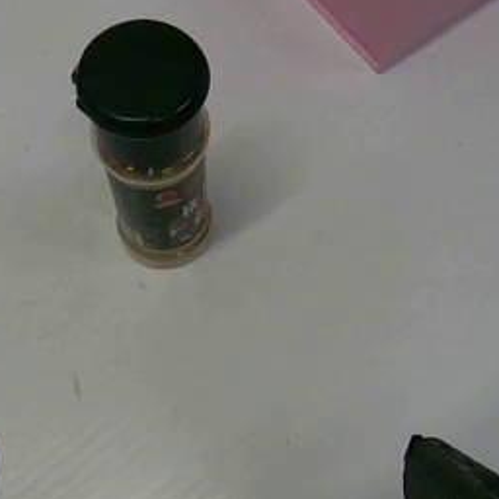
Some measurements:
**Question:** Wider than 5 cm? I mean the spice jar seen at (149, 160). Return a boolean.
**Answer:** False

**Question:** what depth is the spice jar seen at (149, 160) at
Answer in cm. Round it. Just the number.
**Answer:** 24

